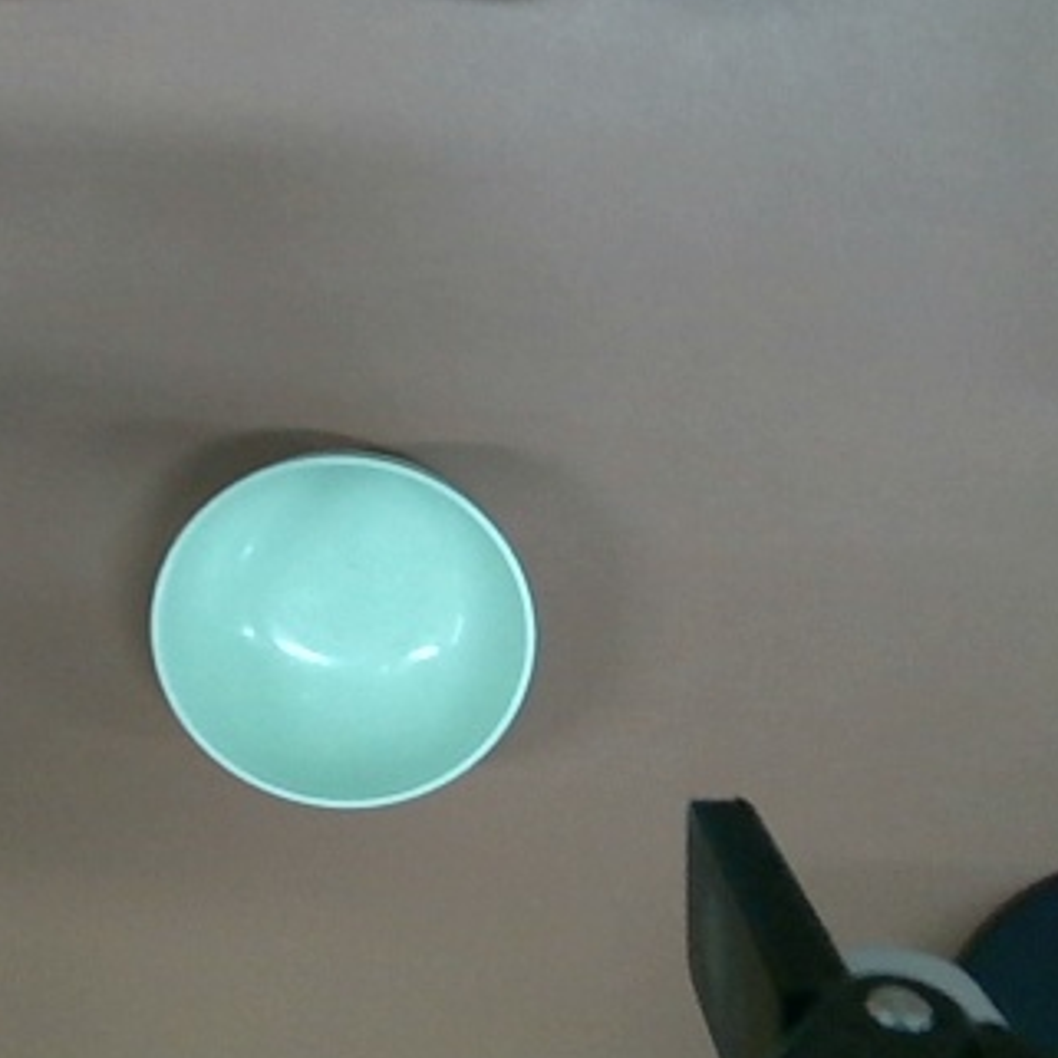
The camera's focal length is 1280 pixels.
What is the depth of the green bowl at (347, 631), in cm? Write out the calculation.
Real size ≈ 13.5 cm
Edges: (177, 714), (510, 548)
Size in pixels = √((510 − 177)² + (714 − 548)²) = 372 px
Distance from the camera = focal length × real size ÷ size in pixels = 1280 × 13.5 ÷ 372 = 46.5 cm
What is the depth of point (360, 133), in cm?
46.1
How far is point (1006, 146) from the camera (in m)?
0.454
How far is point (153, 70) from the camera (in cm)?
45.8
